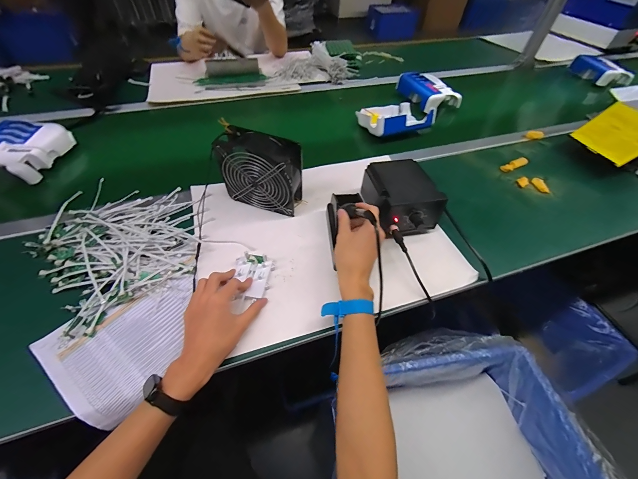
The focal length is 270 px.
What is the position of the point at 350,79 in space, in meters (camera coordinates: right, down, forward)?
(0.108, -0.551, 0.941)

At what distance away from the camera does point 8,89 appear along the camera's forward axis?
791 mm

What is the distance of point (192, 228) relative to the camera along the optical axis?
1.755 feet

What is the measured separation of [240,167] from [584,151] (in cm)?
87.2

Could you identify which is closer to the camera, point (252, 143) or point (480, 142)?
point (252, 143)

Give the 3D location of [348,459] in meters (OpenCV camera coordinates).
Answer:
(0.034, 0.258, 0.320)

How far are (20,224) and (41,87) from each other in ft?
2.14

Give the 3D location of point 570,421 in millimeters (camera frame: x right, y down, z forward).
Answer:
(463, 335, 503)

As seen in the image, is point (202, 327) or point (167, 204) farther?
point (167, 204)

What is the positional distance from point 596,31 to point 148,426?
1.95 m

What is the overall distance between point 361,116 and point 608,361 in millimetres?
1054

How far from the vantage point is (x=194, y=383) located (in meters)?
0.34

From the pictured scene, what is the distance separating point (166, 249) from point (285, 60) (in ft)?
2.88

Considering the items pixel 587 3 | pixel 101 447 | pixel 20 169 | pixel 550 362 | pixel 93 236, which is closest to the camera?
pixel 101 447

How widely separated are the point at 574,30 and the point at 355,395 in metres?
1.76

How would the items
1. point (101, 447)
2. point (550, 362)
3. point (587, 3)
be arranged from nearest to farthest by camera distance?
point (101, 447) → point (550, 362) → point (587, 3)

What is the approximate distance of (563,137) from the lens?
0.74m

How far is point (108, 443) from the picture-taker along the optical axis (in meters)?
0.31

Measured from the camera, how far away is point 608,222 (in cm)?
69.3

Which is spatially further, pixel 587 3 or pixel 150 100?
pixel 587 3

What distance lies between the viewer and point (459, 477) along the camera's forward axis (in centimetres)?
75.9

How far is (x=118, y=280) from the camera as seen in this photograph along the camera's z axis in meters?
0.44

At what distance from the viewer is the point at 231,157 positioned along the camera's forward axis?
0.48 metres
